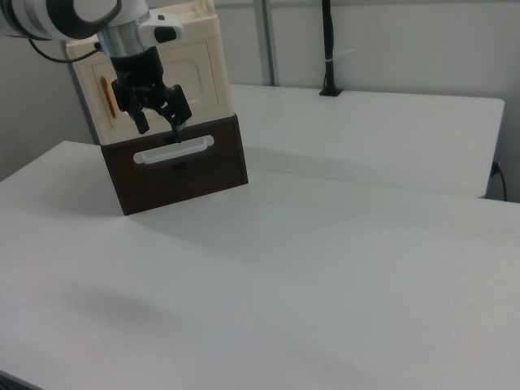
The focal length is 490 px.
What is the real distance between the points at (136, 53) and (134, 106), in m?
0.112
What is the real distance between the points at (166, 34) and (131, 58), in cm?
7.4
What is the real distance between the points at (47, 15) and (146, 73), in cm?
18.2
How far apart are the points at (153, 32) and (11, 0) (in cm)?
19.4
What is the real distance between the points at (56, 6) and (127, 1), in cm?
12.0
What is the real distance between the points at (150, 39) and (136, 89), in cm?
10.8
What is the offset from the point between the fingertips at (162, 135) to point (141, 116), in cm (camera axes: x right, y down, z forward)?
-4.0, -3.5, 0.6
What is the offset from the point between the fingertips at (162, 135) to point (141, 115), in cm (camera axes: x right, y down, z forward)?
-4.0, -3.6, 0.5
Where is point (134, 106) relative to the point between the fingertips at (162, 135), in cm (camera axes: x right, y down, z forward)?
-4.2, -4.6, -3.8
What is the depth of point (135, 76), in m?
0.782
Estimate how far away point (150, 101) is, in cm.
82.0
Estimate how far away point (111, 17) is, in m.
0.692
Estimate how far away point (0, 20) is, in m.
0.679
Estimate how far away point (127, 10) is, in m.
0.723
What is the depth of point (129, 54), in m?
0.768
